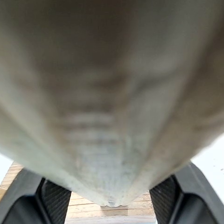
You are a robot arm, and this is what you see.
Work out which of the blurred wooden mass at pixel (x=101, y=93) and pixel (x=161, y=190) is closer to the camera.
the blurred wooden mass at pixel (x=101, y=93)
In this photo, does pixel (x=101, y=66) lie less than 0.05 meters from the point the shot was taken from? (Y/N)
Y
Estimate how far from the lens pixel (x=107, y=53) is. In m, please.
0.034 meters
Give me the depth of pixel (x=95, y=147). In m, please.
0.049 meters
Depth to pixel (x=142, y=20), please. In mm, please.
31 millimeters
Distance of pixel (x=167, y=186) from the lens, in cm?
6.0 centimeters
